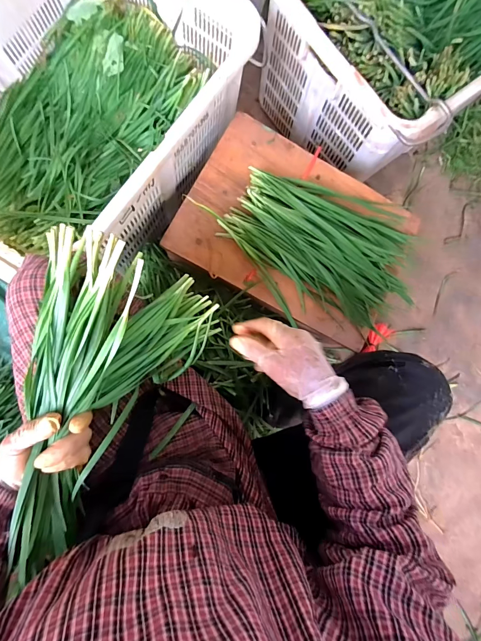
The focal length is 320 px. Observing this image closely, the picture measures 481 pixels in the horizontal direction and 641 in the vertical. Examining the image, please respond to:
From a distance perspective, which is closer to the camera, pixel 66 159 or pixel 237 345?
pixel 237 345

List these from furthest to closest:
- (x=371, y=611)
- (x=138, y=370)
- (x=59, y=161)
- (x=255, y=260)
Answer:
(x=59, y=161) > (x=255, y=260) > (x=138, y=370) > (x=371, y=611)

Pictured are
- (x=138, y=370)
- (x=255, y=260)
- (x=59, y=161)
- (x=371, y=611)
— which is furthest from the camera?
(x=59, y=161)

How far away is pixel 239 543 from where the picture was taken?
33.8cm

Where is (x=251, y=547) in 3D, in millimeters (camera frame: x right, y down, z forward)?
(12, 243, 341)

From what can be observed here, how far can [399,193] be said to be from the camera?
956 millimetres

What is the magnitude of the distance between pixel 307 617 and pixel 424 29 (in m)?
1.006

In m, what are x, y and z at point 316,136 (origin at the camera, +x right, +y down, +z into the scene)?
(0.192, -0.469, 0.809)

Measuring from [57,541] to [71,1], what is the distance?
1.009 metres

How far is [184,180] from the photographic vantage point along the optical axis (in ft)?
2.496

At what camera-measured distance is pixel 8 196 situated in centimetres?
68.9

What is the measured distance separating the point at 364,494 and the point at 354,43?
799 millimetres

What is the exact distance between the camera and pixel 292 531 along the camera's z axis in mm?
404

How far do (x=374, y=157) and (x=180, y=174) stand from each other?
441mm

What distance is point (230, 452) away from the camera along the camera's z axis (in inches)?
18.15

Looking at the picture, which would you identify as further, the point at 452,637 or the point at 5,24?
the point at 5,24

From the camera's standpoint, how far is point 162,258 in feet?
2.523

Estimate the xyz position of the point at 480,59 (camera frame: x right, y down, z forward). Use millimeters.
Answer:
(504, -550, 668)

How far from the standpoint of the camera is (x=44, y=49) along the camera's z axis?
708 mm

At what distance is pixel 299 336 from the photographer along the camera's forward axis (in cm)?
40.3

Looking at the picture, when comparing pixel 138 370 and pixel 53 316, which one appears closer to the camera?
pixel 53 316

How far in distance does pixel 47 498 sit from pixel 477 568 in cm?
109.3

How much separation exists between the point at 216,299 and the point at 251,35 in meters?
0.505
